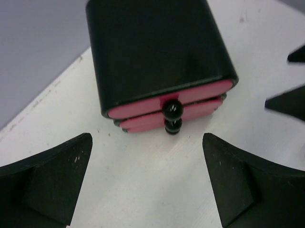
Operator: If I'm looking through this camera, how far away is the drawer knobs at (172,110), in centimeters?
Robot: about 24.9 cm
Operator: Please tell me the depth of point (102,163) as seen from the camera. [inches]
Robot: about 15.6 in
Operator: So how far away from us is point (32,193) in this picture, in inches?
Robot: about 3.1 in
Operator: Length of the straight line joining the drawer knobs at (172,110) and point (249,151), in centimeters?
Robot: about 22.7 cm
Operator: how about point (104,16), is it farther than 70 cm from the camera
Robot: no
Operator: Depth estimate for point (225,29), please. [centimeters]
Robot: about 45.9 cm
